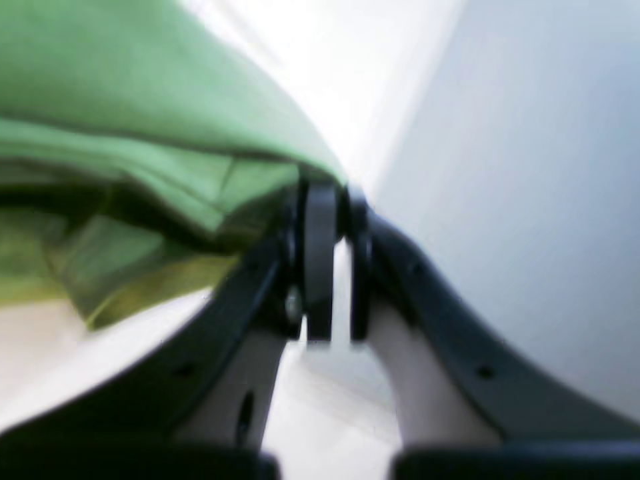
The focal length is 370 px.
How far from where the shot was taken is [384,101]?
0.566 m

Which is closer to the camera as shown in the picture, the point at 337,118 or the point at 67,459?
the point at 67,459

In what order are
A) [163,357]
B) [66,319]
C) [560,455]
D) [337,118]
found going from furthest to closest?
1. [337,118]
2. [66,319]
3. [163,357]
4. [560,455]

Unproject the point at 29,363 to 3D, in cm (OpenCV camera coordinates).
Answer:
(-23.0, 9.8, 29.6)

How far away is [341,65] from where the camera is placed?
19.53 inches

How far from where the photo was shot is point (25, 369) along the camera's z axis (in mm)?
294

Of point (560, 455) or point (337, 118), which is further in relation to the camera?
point (337, 118)

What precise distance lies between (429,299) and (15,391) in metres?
0.356

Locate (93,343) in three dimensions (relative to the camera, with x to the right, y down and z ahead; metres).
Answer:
(-0.198, 0.090, 0.326)

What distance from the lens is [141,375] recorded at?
0.187ft

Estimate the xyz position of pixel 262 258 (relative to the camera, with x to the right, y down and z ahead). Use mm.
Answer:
(-13, 4, 86)

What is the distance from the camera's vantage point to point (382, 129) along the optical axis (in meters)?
0.568

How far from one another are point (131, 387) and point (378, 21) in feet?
1.989

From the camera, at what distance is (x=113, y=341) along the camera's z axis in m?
0.336

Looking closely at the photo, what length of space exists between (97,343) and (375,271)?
0.331 metres

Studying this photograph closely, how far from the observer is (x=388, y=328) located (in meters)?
0.082

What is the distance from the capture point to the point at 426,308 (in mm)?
69

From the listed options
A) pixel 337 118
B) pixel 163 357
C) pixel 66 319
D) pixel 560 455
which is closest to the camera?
pixel 560 455

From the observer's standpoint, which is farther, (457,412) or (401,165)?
(401,165)

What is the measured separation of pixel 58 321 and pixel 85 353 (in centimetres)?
3.7

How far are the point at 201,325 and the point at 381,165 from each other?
0.527 meters

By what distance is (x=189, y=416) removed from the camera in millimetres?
50

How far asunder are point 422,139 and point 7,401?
556mm
